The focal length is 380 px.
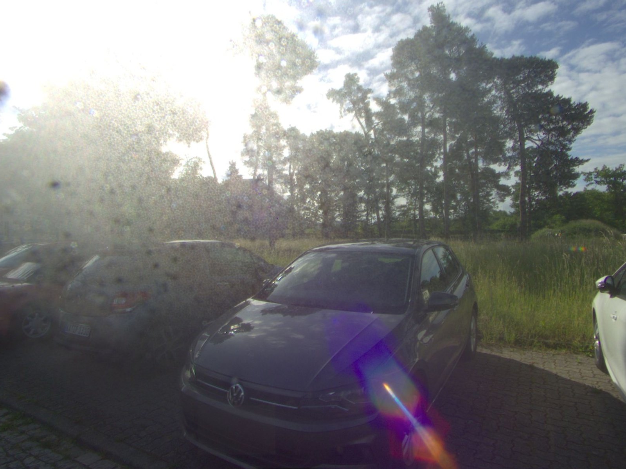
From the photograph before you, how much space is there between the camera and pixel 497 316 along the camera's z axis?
5.87 meters

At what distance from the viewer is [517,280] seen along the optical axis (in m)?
7.42

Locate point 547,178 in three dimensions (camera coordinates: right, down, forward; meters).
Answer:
(23.23, -5.38, 39.68)

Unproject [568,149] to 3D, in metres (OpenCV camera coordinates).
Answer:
(25.58, -8.20, 40.19)

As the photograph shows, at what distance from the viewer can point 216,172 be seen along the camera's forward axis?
4530cm

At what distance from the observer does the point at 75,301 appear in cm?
420

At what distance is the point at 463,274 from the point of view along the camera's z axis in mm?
4539

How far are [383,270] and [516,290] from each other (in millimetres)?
3529

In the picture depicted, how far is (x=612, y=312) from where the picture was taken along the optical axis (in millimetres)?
3665

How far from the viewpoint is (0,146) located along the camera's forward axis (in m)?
13.8

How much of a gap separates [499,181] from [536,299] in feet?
150

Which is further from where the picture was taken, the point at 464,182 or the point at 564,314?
the point at 464,182

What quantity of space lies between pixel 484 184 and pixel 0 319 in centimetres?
5399

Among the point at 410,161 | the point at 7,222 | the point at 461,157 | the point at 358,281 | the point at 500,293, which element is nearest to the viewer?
the point at 358,281

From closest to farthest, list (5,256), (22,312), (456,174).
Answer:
(22,312) → (5,256) → (456,174)

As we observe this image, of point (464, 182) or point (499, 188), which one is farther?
point (464, 182)

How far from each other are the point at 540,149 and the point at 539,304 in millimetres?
41300

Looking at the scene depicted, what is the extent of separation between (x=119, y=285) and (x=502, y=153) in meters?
42.0

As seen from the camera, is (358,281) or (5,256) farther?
(5,256)

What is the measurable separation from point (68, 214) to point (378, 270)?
1488 cm

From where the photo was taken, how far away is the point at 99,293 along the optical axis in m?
4.02

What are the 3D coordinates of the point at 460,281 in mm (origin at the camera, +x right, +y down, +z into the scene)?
(1577, 485, 4211)

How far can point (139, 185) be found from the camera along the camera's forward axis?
61.0ft
